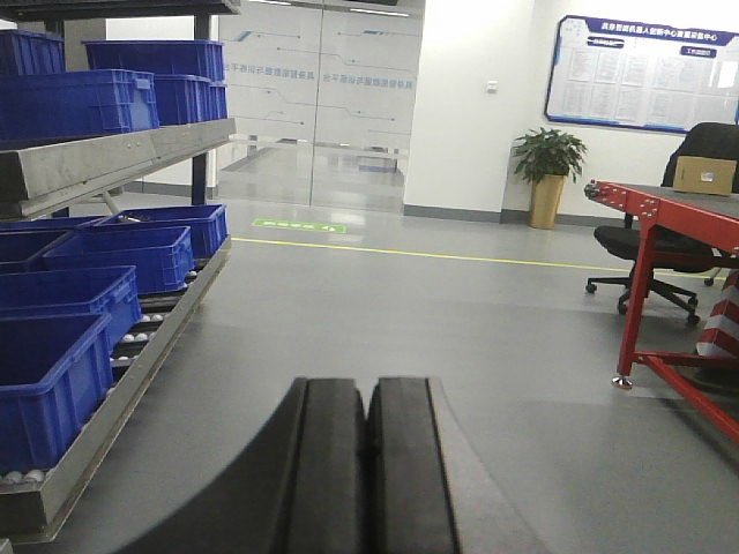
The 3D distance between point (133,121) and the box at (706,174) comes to 2.35 m.
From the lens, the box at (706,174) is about 2.51 m away.
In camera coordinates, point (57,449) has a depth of 1.01 m.
